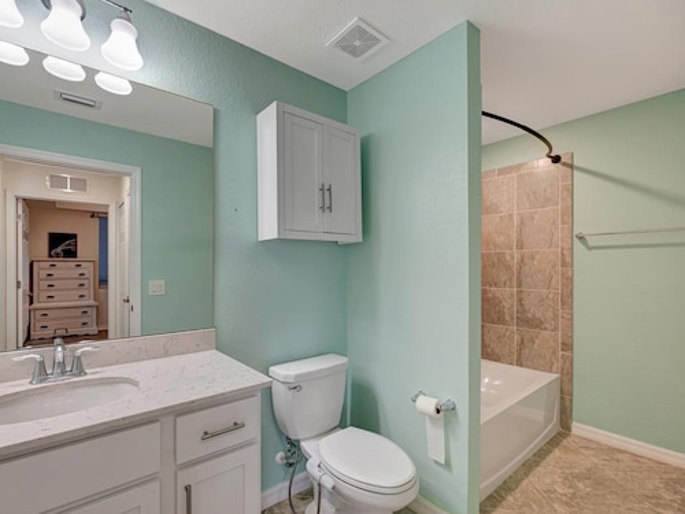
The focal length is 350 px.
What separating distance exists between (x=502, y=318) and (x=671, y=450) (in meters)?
1.30

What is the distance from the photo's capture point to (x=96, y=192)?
1.42 meters

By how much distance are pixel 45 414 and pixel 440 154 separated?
1913 millimetres

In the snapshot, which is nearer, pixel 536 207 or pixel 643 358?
pixel 643 358

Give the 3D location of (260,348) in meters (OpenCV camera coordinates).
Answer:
(-0.43, 0.49, 1.83)

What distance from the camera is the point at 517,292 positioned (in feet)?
9.83

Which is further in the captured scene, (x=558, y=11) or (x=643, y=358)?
(x=643, y=358)

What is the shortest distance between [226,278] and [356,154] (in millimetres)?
1001

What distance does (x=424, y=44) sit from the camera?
6.01ft

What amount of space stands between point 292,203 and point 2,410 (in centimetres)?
132

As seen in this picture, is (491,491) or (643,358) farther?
(643,358)

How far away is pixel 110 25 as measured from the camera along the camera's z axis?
4.76 feet

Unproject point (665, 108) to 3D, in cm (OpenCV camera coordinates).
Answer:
(208, -95, 236)

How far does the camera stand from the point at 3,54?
124 cm

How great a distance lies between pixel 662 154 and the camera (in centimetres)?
237

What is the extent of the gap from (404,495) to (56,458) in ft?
3.78

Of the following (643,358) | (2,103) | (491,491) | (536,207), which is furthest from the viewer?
(536,207)

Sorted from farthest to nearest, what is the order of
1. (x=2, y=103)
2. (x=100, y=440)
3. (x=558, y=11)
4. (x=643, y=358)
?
(x=643, y=358)
(x=558, y=11)
(x=2, y=103)
(x=100, y=440)

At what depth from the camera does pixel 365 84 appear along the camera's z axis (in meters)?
2.17

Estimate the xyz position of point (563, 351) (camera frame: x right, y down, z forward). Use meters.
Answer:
(1.70, 0.73, 2.71)

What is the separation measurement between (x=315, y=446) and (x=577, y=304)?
2.21 meters

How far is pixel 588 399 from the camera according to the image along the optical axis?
2.59 metres

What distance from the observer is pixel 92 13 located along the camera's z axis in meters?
1.41
